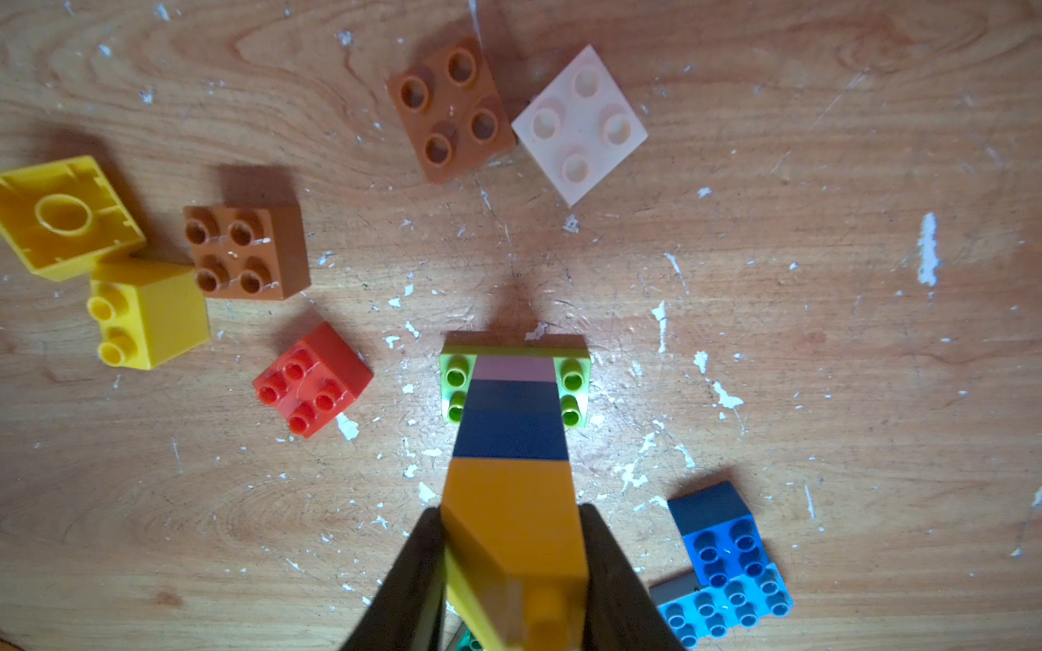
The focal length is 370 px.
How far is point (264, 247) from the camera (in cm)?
13.2
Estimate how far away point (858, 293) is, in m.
0.147
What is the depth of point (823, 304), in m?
0.149
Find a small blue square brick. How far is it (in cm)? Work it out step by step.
Pixel: (714, 521)
Edges: (687, 550), (754, 522)
Size in pixels = √((754 - 687)² + (550 - 522)²) = 73 px
Real size ≈ 3.1 cm
Distance from the camera = focal length × real size / size in pixels = 370 × 3.1 / 73 = 15.7 cm
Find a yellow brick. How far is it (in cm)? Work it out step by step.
Pixel: (146, 304)
Edges: (139, 259), (155, 365)
Size in pixels = √((155 - 139)² + (365 - 259)²) = 107 px
Real size ≈ 4.2 cm
Distance from the camera = focal length × real size / size in pixels = 370 × 4.2 / 107 = 14.5 cm
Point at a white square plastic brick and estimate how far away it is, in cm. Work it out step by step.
Pixel: (580, 129)
Edges: (546, 88), (616, 165)
Size in pixels = √((616 - 546)² + (165 - 88)²) = 104 px
Real size ≈ 3.1 cm
Distance from the camera = focal length × real size / size in pixels = 370 × 3.1 / 104 = 11.0 cm
